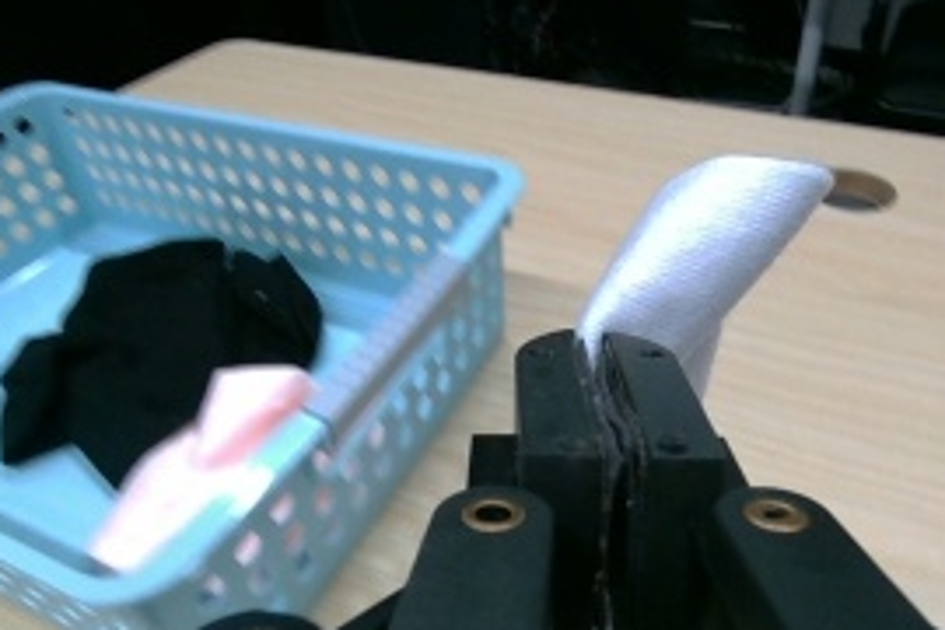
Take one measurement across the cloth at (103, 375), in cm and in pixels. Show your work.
Actual size ≈ 13.6 cm
Endpoints: (1, 440), (286, 261)
Size in the image = √((286 − 1)² + (440 − 261)²) = 337 px
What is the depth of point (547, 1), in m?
1.98
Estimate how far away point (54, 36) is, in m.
1.28
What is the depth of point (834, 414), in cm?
30.6
